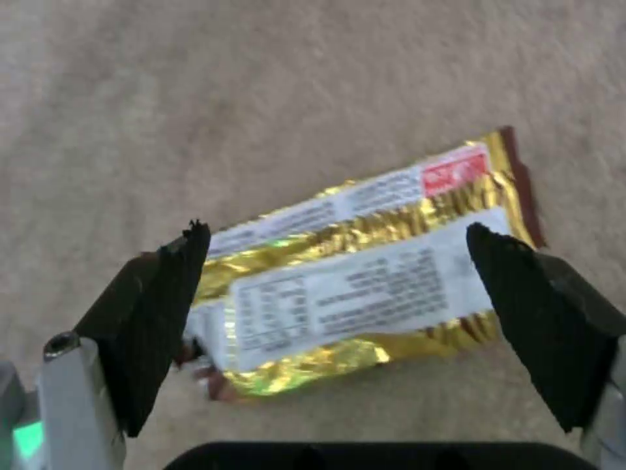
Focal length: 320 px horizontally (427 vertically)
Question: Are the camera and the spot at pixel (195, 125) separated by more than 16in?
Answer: No

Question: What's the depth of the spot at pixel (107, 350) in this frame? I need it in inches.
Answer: 2.8in

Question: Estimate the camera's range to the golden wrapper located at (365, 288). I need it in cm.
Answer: 13.8cm

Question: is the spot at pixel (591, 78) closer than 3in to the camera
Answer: No

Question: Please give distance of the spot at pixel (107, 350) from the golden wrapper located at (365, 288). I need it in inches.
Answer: 3.8in

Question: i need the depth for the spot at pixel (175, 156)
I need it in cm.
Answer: 18.3cm

